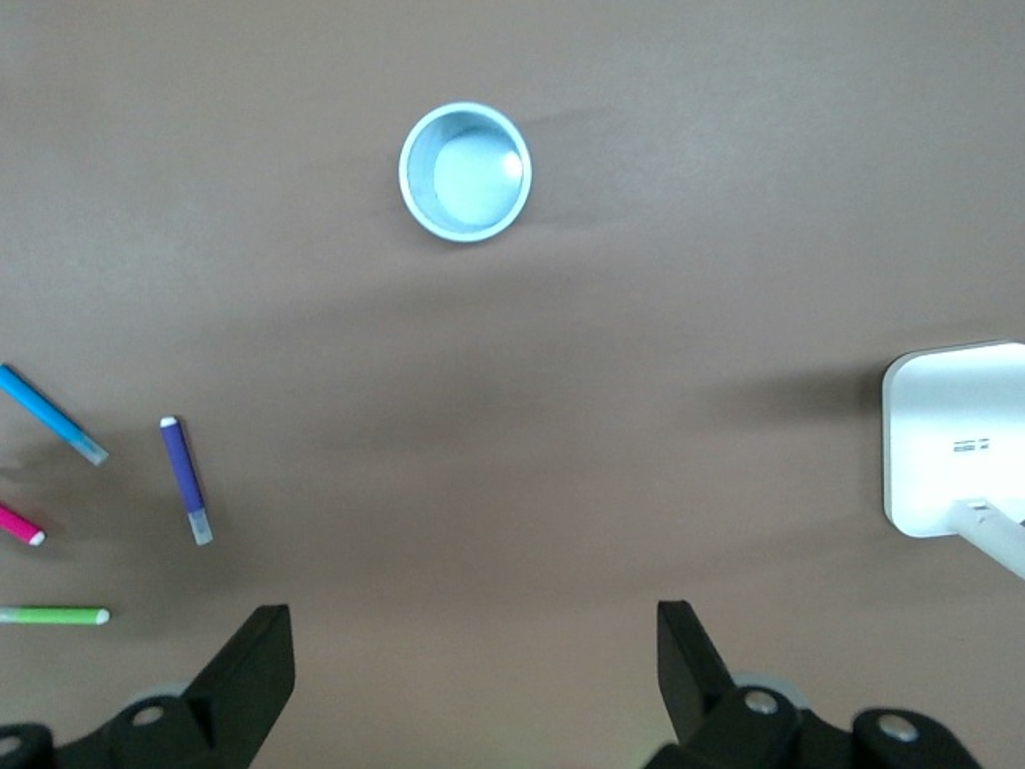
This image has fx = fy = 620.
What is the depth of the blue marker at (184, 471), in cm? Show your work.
Real span ≈ 13.3 cm
Edges: (167, 416), (206, 542)
Span in the image = √((206 − 167)² + (542 − 416)²) = 132 px
Distance from the camera = focal length × real span ÷ span in the image = 620 × 13.3 ÷ 132 = 62.5 cm
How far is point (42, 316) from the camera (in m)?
0.57
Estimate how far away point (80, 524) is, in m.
0.63
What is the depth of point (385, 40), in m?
0.49
